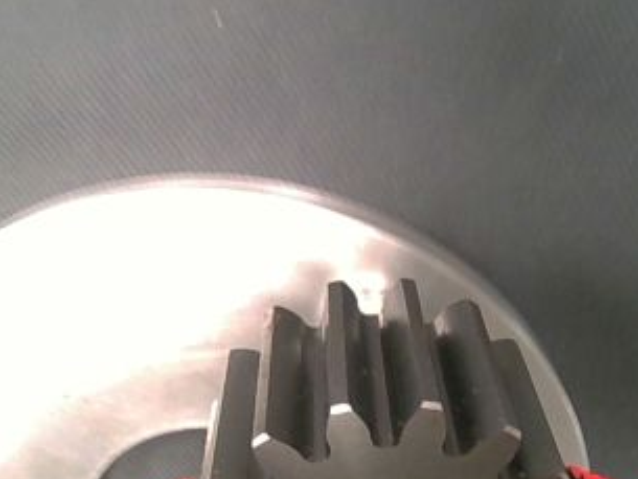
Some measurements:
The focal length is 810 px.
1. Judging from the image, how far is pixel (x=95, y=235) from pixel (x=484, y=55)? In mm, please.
64 millimeters
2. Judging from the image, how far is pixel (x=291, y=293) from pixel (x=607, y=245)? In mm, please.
52 millimeters
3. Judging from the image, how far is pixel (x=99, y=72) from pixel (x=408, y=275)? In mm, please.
56 millimeters
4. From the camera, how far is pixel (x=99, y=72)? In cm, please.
12.3 centimeters
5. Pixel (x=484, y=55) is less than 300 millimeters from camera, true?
yes
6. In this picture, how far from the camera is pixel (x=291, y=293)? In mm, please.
126 millimeters
